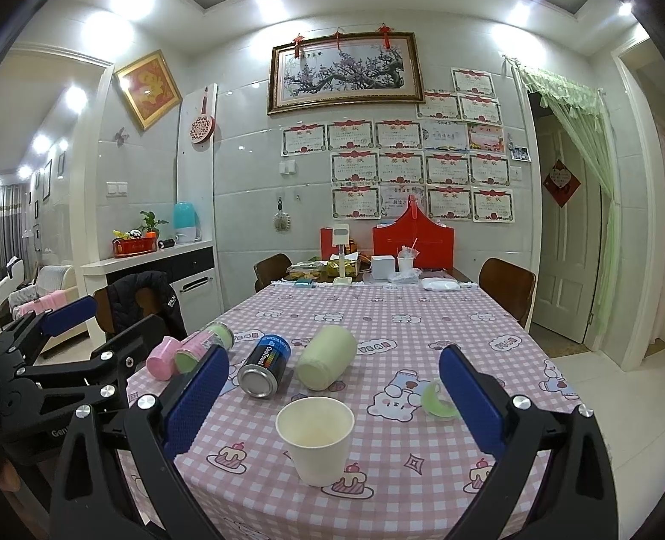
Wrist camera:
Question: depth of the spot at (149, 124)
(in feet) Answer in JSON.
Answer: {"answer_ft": 4.1}

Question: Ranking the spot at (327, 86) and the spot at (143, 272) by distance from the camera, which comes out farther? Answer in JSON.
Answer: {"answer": "spot at (327, 86)"}

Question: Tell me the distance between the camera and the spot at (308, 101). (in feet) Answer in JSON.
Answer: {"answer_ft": 4.5}

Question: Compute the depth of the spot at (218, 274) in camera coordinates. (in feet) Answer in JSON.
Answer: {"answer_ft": 5.7}

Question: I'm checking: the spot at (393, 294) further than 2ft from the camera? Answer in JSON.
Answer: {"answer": true}

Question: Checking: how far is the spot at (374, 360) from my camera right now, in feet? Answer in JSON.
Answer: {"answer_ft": 1.6}

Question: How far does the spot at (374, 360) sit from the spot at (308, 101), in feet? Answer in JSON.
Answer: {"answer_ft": 4.9}

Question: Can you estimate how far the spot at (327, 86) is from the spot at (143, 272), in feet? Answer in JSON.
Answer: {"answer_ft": 4.8}

